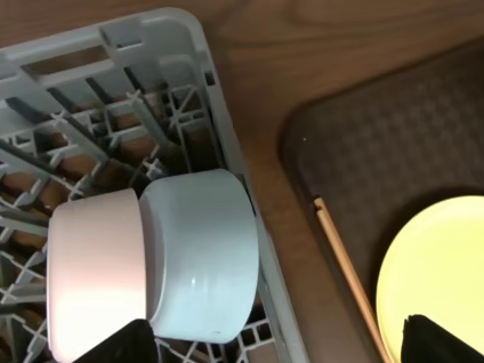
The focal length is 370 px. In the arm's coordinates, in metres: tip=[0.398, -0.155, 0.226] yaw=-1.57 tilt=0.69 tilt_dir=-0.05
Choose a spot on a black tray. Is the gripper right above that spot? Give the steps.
Black tray: at (481, 123)
Where the gripper would land: (257, 306)
Gap right in the picture ~ 0.213 m
Gap up in the picture ~ 0.173 m
Picture right, in the arm's axes = (cos(yaw), sin(yaw)) = (cos(-1.57), sin(-1.57)) = (0.001, -1.000)
Picture up, in the arm's axes = (-sin(yaw), cos(yaw)) = (1.000, 0.001)
Move = gap right * picture right + gap up * picture up = 0.213 * (0.001, -1.000) + 0.173 * (1.000, 0.001) = (0.173, -0.213) m
Target = tip + move = (0.398, -0.155) + (0.173, -0.213) = (0.571, -0.368) m
Distance to move = sqrt(0.173**2 + (-0.213)**2) = 0.274 m
Lined up (within 0.02 m)? 0.274 >= 0.02, so no
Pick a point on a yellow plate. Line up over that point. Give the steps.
Yellow plate: at (476, 258)
Where the gripper would land: (257, 306)
Gap right in the picture ~ 0.195 m
Gap up in the picture ~ 0.043 m
Picture right, in the arm's axes = (cos(yaw), sin(yaw)) = (cos(-1.57), sin(-1.57)) = (0.001, -1.000)
Picture up, in the arm's axes = (-sin(yaw), cos(yaw)) = (1.000, 0.001)
Move = gap right * picture right + gap up * picture up = 0.195 * (0.001, -1.000) + 0.043 * (1.000, 0.001) = (0.043, -0.195) m
Target = tip + move = (0.398, -0.155) + (0.043, -0.195) = (0.441, -0.350) m
Distance to move = sqrt(0.043**2 + (-0.195)**2) = 0.200 m
Lined up to begin with (within 0.02 m)? 0.200 >= 0.02, so no
